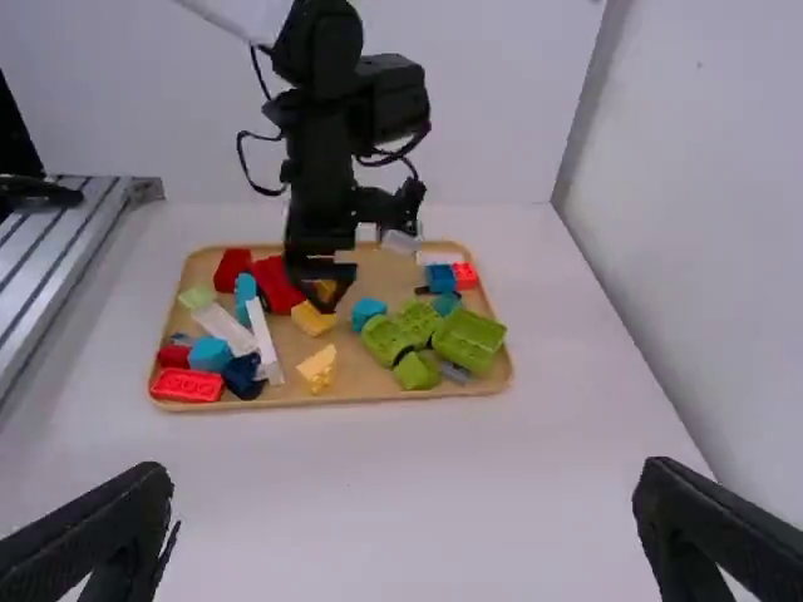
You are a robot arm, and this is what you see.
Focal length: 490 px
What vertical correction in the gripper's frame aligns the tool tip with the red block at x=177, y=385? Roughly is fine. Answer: down: 21 cm
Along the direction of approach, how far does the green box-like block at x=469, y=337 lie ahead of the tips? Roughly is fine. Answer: 40 cm
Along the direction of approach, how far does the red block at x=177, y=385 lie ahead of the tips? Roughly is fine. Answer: 33 cm
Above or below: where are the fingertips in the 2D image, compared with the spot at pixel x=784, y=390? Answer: below
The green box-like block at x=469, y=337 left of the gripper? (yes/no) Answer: no
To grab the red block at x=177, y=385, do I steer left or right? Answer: left
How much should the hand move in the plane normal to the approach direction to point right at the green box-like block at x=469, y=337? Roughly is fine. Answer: right: 7 cm; down: 19 cm
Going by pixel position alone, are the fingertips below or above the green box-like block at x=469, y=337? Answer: below
